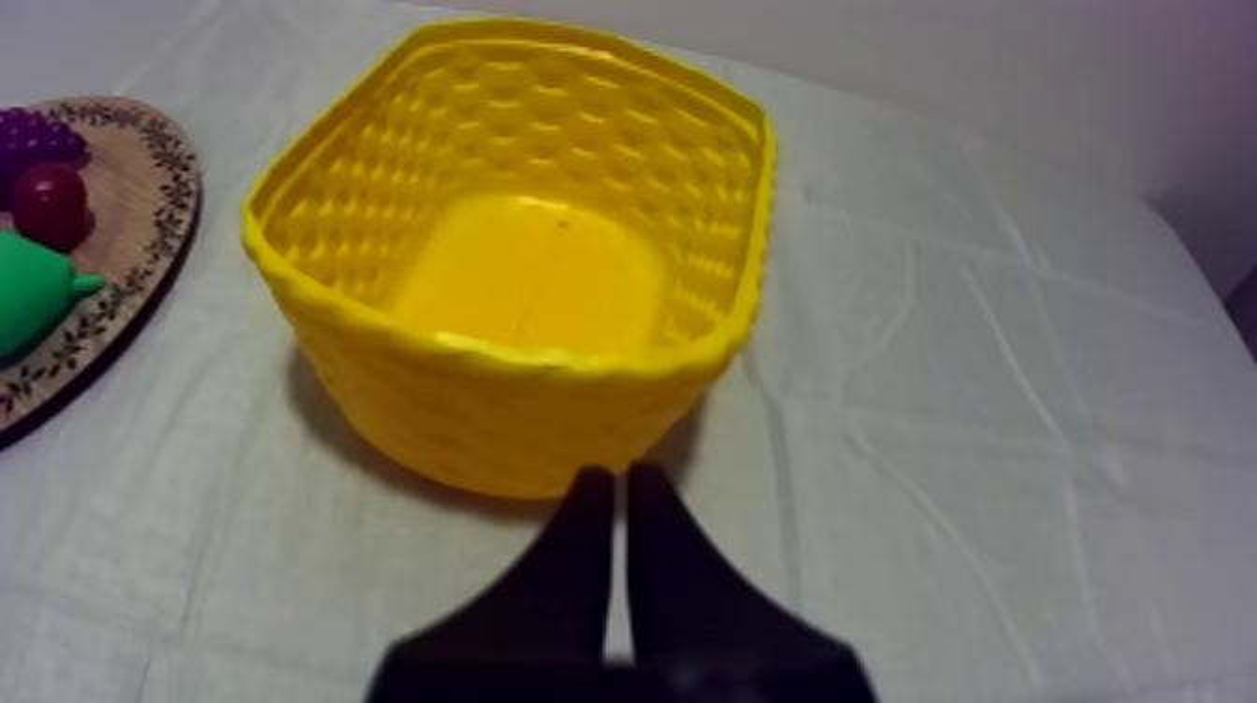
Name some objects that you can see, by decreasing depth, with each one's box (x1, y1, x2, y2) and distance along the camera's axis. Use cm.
- yellow plastic basket: [243, 21, 776, 497], 37.2 cm
- round wooden plate: [0, 97, 202, 447], 34.1 cm
- red toy fruit: [11, 163, 92, 252], 28.0 cm

